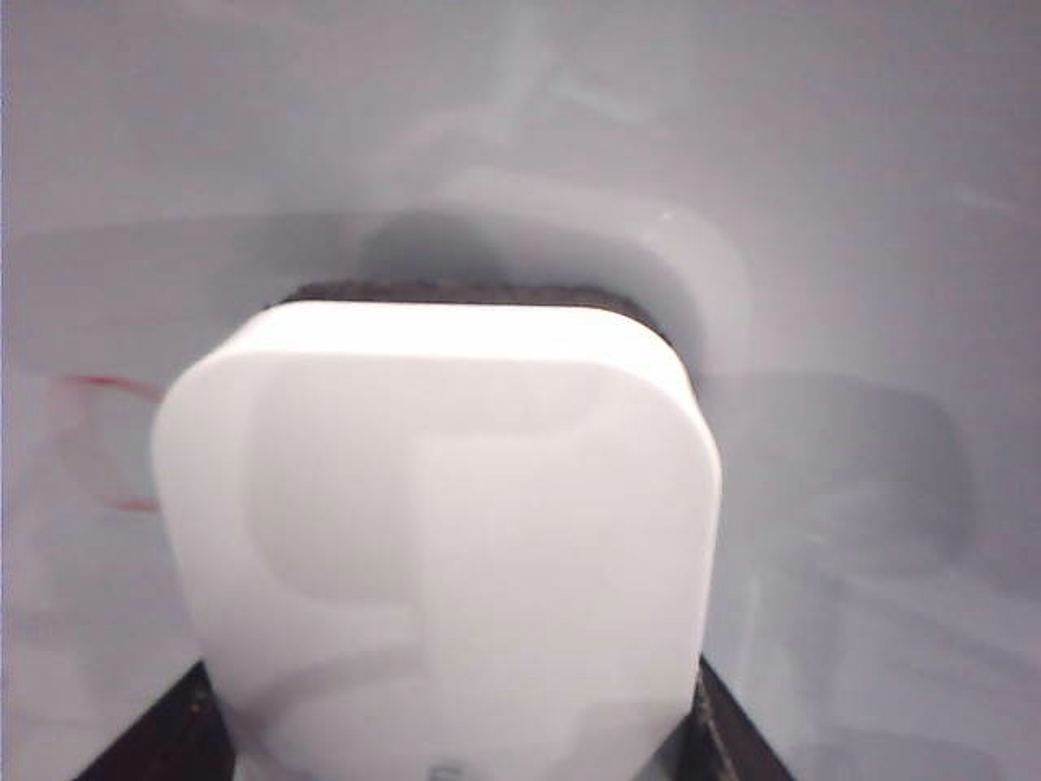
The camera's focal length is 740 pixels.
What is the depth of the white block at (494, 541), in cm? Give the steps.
Actual size ≈ 5.7 cm
Edges: (169, 541), (714, 541)
Size in the image = 714 - 169 = 545 px
Distance from the camera = focal length × actual size / size in the image = 740 × 5.7 / 545 = 7.7 cm
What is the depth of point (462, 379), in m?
0.071
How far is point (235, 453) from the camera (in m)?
0.074
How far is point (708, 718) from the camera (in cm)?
8.6
